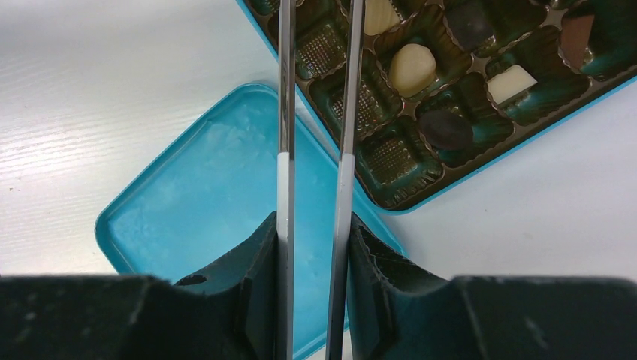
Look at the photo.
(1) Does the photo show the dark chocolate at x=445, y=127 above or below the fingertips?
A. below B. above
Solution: B
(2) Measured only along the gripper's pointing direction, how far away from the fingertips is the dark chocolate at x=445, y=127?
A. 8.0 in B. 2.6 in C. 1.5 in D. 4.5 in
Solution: B
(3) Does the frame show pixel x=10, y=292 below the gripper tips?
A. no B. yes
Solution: B
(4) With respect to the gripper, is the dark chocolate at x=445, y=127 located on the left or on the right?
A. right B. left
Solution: A
